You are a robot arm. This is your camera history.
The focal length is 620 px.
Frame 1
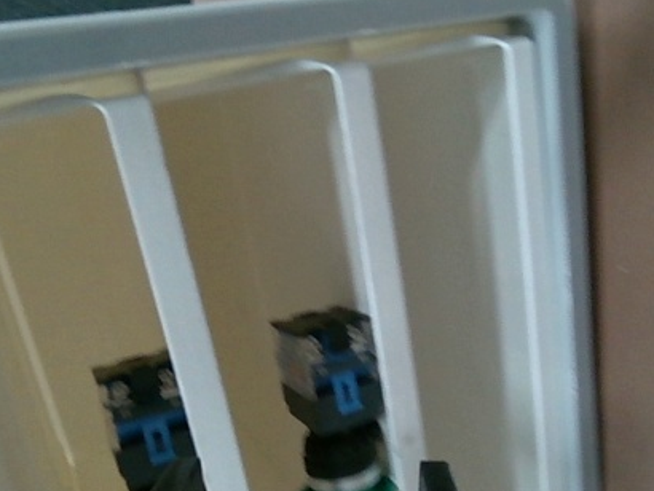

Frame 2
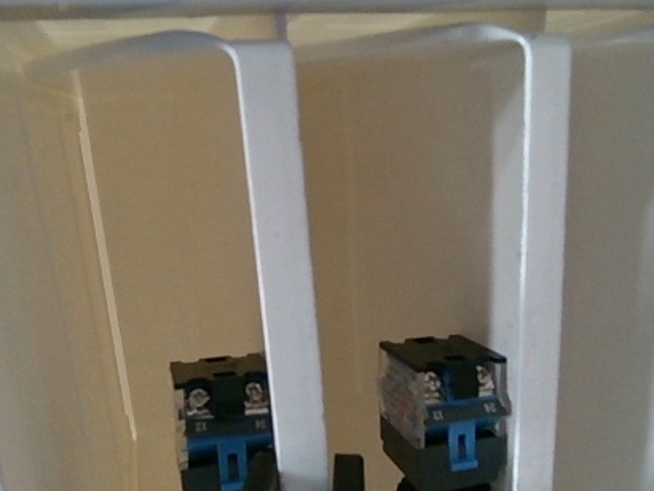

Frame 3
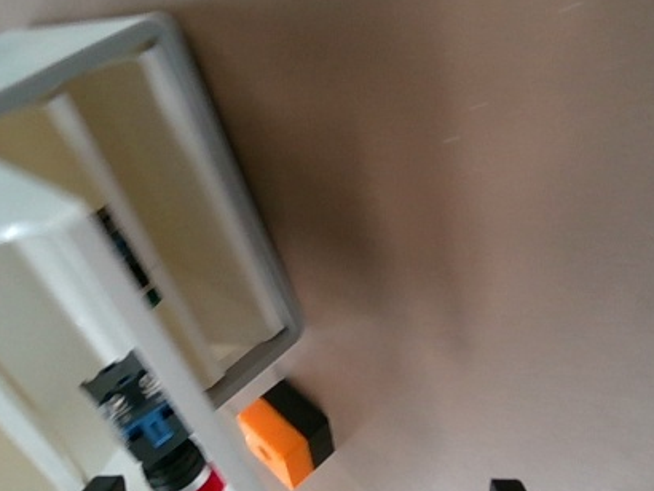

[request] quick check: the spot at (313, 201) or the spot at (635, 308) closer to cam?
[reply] The spot at (635, 308).
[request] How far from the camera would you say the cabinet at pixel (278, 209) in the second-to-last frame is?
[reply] 12.4 cm.
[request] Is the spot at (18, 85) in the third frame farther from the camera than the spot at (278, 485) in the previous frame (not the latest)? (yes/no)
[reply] Yes.
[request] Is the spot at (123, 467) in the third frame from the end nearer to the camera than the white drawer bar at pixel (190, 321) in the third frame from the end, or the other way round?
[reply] The white drawer bar at pixel (190, 321) in the third frame from the end.
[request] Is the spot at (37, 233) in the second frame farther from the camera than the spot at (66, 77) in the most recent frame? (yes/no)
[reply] No.
